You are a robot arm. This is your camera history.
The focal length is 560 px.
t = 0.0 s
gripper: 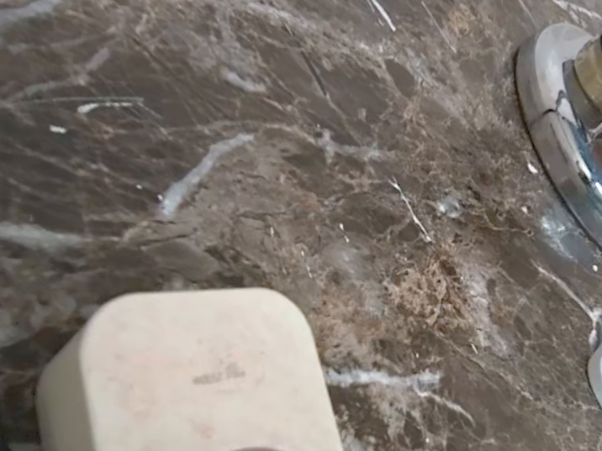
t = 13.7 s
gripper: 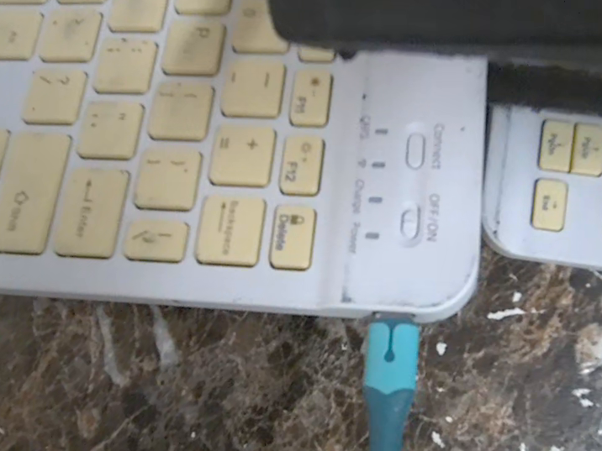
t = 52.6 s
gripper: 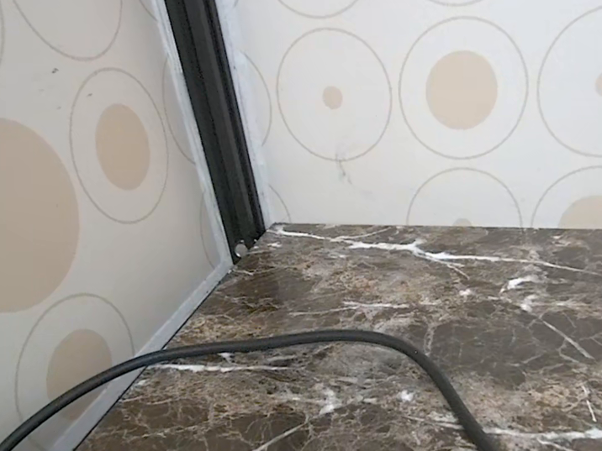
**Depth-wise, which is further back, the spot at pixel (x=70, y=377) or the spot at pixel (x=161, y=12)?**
spot at pixel (x=161, y=12)

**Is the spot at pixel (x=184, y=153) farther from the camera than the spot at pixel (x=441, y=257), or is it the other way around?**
spot at pixel (x=184, y=153)

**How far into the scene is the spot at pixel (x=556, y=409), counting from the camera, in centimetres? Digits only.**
27.0

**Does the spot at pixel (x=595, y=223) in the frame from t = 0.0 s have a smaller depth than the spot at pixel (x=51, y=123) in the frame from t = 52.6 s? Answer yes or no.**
yes

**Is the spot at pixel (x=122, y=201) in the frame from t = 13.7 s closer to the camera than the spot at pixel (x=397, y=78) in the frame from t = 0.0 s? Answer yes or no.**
yes

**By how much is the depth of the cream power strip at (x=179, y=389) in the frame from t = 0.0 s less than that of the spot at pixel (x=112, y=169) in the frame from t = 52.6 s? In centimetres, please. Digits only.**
34.3

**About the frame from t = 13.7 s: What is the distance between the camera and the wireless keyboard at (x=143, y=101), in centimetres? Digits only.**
18.3

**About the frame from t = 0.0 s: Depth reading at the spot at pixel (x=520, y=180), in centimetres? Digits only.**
26.0

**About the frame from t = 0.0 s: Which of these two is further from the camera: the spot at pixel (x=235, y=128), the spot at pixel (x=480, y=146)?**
spot at pixel (x=480, y=146)

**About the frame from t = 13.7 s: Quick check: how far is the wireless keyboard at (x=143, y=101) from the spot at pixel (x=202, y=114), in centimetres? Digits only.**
1.9

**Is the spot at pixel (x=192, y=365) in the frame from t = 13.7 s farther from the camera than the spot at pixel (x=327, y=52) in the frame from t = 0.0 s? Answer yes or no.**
no

